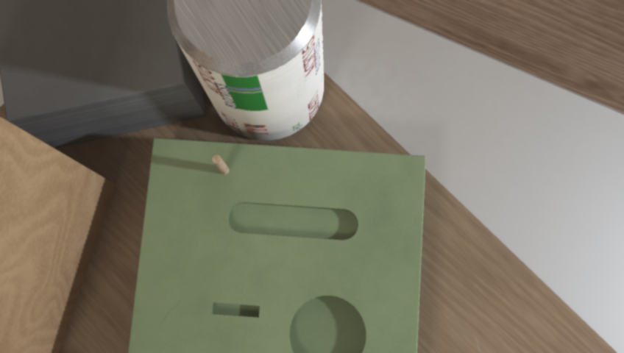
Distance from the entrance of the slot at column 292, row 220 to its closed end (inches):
0.2
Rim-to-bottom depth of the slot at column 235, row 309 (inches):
0.2
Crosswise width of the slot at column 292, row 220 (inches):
0.6
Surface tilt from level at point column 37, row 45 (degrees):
0
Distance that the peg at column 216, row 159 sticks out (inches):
1.1
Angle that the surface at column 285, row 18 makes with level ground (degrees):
0
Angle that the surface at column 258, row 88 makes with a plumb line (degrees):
0
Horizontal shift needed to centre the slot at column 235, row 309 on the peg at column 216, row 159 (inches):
2.9
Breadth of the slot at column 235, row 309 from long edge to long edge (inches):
0.2
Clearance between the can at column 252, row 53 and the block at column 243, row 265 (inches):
0.4
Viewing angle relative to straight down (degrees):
11
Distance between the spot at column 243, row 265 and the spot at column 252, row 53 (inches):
4.7
